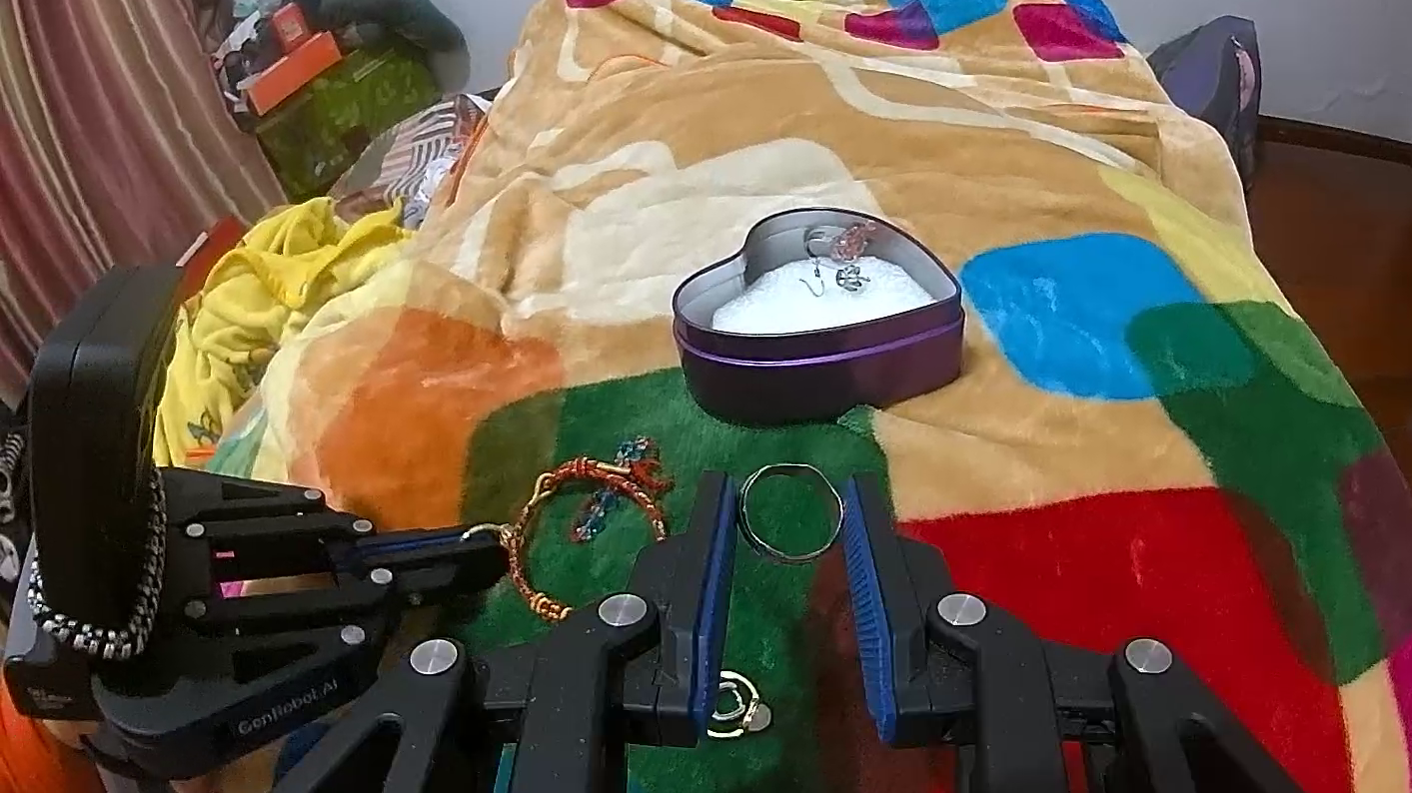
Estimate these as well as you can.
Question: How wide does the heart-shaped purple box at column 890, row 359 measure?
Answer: roughly 10 cm

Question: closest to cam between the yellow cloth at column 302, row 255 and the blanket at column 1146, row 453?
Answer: the blanket

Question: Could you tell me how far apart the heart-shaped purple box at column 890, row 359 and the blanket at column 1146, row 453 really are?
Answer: roughly 9 cm

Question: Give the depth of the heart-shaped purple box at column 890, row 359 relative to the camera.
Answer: roughly 20 cm

